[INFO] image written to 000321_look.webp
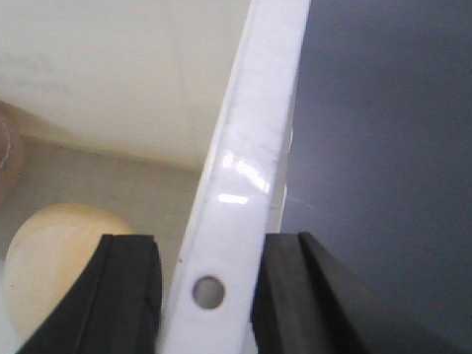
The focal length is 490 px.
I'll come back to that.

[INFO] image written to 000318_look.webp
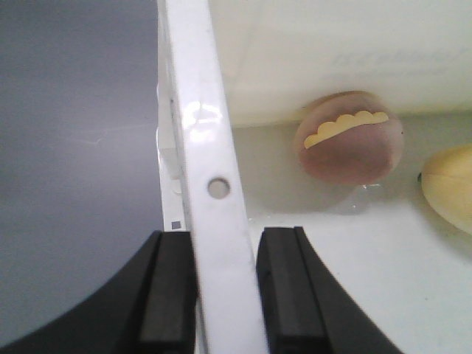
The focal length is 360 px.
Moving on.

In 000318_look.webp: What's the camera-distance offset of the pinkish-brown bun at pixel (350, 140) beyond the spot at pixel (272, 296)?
0.207 m
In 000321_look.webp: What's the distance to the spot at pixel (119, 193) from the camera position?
0.350 m
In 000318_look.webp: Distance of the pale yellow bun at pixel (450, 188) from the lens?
0.307 m
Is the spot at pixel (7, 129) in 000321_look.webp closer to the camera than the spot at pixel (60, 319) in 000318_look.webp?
No
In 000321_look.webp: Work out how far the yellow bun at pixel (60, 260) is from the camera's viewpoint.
0.273 m
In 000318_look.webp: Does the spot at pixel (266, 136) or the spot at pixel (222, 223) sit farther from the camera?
The spot at pixel (266, 136)
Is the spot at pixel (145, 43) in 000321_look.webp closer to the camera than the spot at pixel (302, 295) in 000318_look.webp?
No
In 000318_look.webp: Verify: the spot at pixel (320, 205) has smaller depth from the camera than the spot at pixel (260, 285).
No
